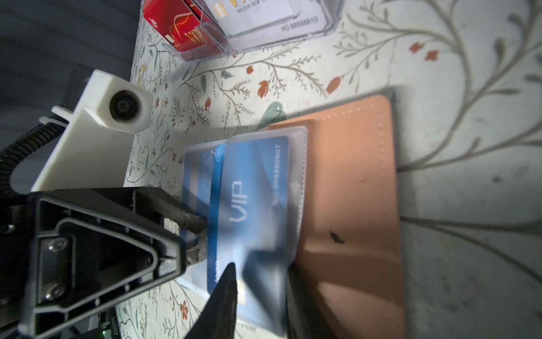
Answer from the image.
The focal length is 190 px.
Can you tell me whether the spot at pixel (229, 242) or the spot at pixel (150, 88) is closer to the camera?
the spot at pixel (229, 242)
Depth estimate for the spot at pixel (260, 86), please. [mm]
about 135 mm
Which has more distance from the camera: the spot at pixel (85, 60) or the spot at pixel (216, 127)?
the spot at pixel (85, 60)
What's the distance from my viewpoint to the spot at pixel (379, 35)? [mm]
about 83 mm
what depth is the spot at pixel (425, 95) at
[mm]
about 70 mm
